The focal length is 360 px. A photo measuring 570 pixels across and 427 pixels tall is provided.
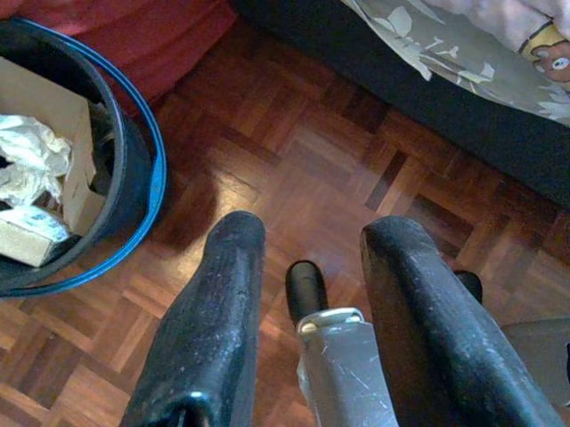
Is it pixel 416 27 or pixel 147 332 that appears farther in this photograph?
pixel 147 332

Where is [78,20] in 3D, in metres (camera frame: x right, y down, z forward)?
(-0.253, -0.234, 0.435)

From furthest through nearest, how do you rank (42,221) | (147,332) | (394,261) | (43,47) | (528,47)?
(147,332)
(42,221)
(43,47)
(528,47)
(394,261)

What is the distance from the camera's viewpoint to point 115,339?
0.66 metres

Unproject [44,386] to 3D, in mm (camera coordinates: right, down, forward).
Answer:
(-442, 319, 653)

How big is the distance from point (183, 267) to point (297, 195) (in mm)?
251

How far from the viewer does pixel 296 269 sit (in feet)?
2.17

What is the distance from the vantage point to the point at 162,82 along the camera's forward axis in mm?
638

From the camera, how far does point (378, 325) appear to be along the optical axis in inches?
3.61

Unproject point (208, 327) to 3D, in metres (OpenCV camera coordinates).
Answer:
(-0.013, 0.019, 0.058)

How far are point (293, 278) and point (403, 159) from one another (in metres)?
0.31

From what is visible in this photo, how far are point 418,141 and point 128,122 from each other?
1.673ft

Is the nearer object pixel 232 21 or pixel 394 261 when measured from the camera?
pixel 394 261

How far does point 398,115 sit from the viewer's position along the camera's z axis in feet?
2.27

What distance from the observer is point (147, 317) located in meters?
0.66

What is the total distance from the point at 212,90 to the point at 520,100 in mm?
514

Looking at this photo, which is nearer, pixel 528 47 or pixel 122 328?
pixel 528 47

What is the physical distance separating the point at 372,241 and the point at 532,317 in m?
0.75

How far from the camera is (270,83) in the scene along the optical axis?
0.70 m

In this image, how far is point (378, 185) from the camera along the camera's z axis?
2.247 ft

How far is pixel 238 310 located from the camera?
6.2cm

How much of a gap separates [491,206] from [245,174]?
18.62 inches

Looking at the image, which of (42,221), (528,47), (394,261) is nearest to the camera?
(394,261)
